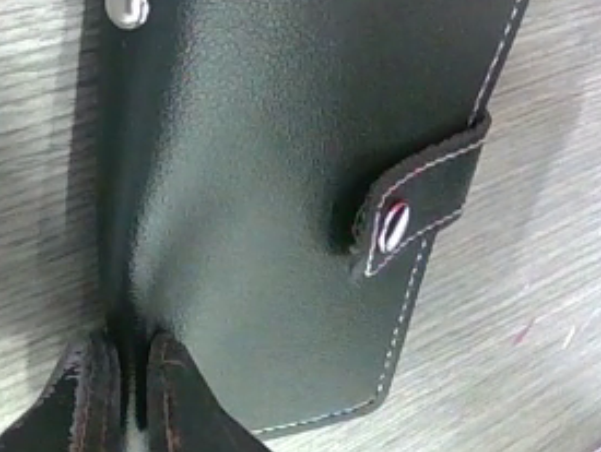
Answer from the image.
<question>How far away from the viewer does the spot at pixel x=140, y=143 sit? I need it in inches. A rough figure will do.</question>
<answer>5 inches</answer>
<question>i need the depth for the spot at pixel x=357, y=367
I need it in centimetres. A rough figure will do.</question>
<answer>19 centimetres</answer>
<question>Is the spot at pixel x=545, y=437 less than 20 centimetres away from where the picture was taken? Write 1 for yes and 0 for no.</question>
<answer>0</answer>
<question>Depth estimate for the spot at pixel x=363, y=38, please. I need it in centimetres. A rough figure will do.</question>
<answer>14 centimetres</answer>
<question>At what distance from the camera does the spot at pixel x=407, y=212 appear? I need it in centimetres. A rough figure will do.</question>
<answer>16 centimetres</answer>
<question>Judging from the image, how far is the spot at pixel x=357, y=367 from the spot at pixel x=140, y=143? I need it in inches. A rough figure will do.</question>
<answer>3 inches</answer>
